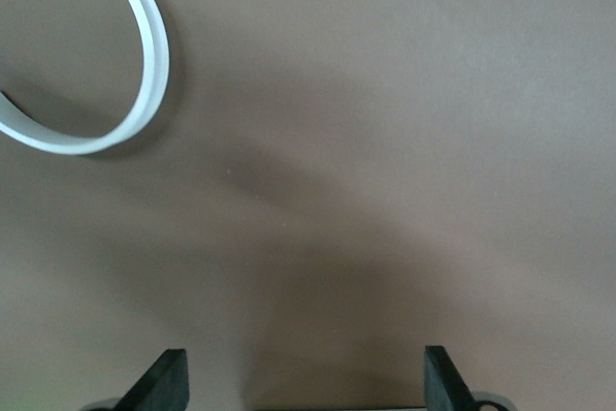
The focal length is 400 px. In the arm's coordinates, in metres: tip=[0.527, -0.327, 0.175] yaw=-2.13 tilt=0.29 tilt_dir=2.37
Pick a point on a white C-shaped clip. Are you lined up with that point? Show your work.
White C-shaped clip: pixel (17, 125)
Going straight down, the gripper lands at: (333, 201)
Error right in the image: about -0.244 m
Error up in the image: about 0.069 m
Image right, in the arm's axes = (cos(yaw), sin(yaw)) = (cos(-2.13), sin(-2.13)) = (-0.531, -0.848)
Image up, in the arm's axes = (-sin(yaw), cos(yaw)) = (0.848, -0.531)
Move = error right * image right + error up * image up = -0.244 * (-0.531, -0.848) + 0.069 * (0.848, -0.531) = (0.188, 0.170) m
Goal = tip + move = (0.527, -0.327) + (0.188, 0.170) = (0.715, -0.157) m
Length of the move = sqrt(0.188^2 + 0.170^2) = 0.253 m
Lined up (within 0.02 m)? 0.253 >= 0.02, so no
